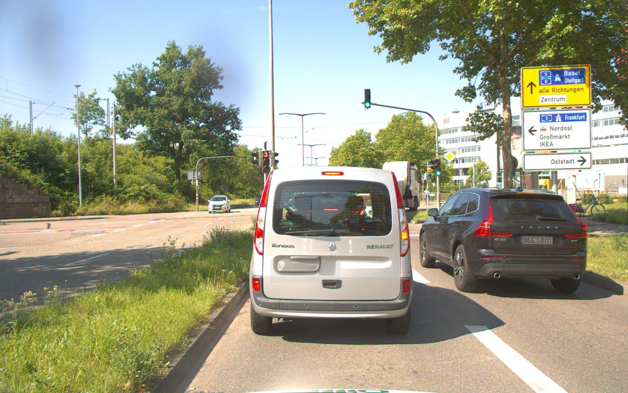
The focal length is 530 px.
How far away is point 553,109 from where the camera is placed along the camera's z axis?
15453 mm

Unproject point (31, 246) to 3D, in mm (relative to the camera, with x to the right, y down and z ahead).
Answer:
(-10551, 1854, 19381)

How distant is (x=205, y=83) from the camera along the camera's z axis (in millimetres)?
73215

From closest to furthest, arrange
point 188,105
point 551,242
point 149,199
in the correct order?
point 551,242 < point 149,199 < point 188,105

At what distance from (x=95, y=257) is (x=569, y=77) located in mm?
14275

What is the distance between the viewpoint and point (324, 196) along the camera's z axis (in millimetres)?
8281

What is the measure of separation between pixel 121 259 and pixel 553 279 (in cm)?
1004

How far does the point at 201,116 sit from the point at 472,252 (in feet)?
212

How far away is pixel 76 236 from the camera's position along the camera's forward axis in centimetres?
2337

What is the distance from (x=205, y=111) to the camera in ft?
250

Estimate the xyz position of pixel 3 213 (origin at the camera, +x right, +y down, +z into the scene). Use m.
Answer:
(-23.77, 1.44, 39.82)

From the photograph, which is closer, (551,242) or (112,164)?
(551,242)

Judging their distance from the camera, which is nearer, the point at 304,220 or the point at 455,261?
the point at 304,220

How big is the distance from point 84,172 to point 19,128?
9372 mm

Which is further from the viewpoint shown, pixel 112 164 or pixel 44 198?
pixel 112 164

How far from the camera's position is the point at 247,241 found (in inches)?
527

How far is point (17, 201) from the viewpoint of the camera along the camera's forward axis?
4039cm

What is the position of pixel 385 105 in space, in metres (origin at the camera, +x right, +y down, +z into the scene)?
(3.07, -3.86, 24.53)

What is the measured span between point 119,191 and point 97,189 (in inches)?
99.2

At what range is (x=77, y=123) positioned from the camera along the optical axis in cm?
5564

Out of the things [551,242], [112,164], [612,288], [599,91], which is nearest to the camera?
[551,242]

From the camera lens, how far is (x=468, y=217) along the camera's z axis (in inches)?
327

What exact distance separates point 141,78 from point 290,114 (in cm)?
2292
